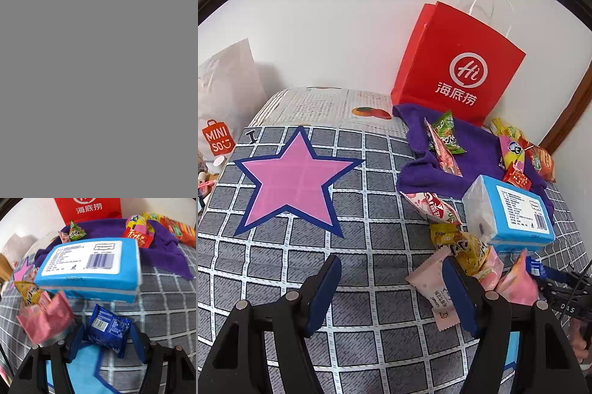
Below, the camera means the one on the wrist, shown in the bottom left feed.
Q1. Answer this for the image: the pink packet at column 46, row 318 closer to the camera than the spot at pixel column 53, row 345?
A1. No.

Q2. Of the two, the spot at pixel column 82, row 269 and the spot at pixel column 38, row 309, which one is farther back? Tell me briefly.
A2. Farther: the spot at pixel column 38, row 309

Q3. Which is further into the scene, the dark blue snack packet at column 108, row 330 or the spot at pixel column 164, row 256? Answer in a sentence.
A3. It would be the spot at pixel column 164, row 256.

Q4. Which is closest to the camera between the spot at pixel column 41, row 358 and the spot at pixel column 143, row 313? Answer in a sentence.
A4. It's the spot at pixel column 41, row 358.

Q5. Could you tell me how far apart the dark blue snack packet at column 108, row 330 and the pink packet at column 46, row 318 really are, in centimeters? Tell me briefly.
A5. Roughly 7.9 centimetres.

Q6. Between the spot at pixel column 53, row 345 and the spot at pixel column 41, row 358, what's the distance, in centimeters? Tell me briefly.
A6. Approximately 1.8 centimetres.

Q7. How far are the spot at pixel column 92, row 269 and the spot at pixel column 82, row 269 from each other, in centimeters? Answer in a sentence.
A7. The distance is about 1.3 centimetres.

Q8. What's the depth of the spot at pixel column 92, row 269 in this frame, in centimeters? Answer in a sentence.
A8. The spot at pixel column 92, row 269 sits about 10.1 centimetres away.

